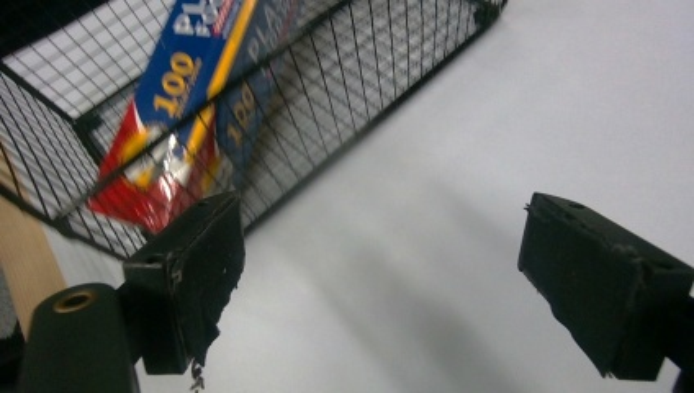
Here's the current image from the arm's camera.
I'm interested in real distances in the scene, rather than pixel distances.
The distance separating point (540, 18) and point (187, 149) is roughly 28.4 cm.
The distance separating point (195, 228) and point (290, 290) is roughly 14.5 cm.
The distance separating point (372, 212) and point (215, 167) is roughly 9.7 cm.
